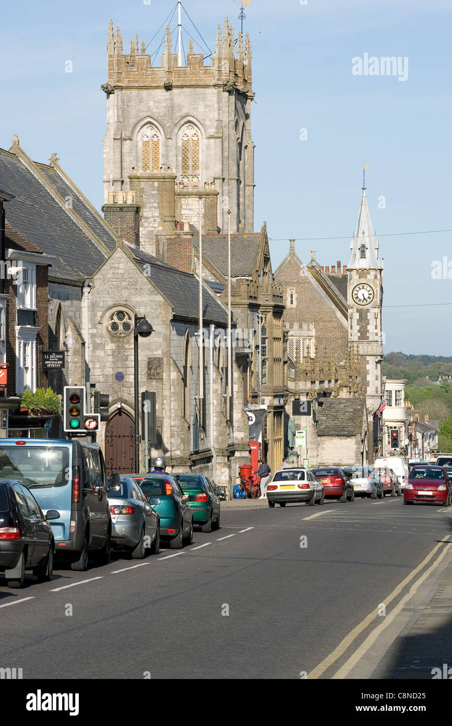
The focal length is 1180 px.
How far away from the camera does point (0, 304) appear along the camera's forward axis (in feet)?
116

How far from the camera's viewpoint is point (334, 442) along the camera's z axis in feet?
254

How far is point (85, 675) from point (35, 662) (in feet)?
2.55

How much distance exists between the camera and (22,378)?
123 ft

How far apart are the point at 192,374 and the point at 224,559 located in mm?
26866

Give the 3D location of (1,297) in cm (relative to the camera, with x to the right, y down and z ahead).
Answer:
(-670, -196, 3531)

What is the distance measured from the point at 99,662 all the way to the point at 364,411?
227 feet

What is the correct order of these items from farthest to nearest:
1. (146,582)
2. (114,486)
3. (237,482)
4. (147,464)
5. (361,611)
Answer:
(237,482) > (147,464) > (114,486) > (146,582) > (361,611)

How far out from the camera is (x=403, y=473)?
7462 cm

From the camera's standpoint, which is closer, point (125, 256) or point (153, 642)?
point (153, 642)

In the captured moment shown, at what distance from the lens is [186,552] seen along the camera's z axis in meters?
22.0

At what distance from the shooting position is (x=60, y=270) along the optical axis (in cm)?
4322

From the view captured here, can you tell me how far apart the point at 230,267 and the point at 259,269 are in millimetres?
4131

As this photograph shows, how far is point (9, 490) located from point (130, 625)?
3601mm

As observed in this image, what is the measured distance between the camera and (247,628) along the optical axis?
12570 millimetres

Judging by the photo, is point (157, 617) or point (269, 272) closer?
point (157, 617)

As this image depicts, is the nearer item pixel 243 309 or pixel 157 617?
pixel 157 617

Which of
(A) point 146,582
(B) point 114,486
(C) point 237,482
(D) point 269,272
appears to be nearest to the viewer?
(A) point 146,582

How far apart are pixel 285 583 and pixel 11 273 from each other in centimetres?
2180

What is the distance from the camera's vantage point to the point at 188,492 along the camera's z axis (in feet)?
88.9

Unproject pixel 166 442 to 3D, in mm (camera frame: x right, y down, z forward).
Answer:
(-2166, 2891, 43188)

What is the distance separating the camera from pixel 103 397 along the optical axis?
2919 cm

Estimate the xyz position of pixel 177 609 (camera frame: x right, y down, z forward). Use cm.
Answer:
(-58, 292, 1402)
